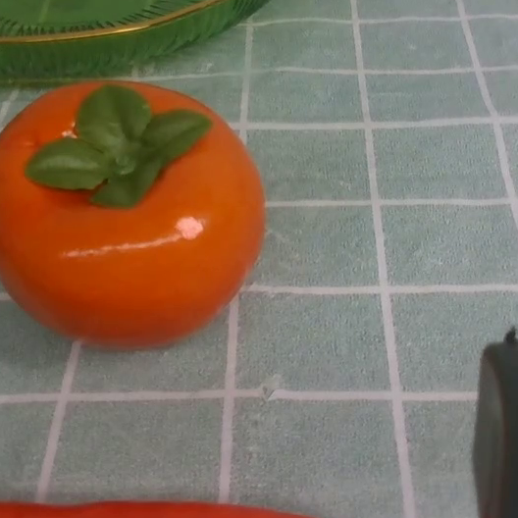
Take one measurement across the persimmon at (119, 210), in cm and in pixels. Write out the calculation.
Physical size ≈ 8.2 cm
Edges: (90, 342), (147, 84)
Size in pixels = √((147 - 90)² + (342 - 84)²) = 264 px
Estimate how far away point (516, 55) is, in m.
0.38
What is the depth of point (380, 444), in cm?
24.9
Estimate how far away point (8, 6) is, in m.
0.43
